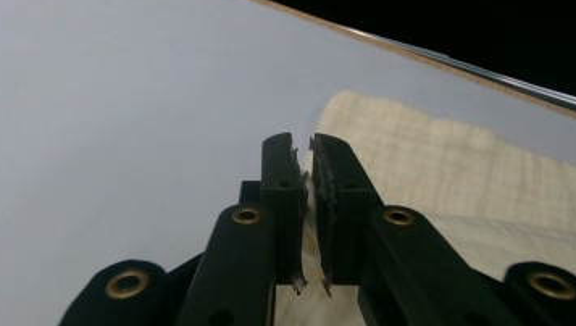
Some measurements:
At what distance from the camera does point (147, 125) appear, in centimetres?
around 19.0 cm

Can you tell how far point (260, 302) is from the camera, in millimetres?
around 53 mm

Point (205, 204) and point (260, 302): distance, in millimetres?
around 117 mm

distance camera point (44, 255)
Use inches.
around 5.6 in

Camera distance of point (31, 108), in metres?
around 0.188 m

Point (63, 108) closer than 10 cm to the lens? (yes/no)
no

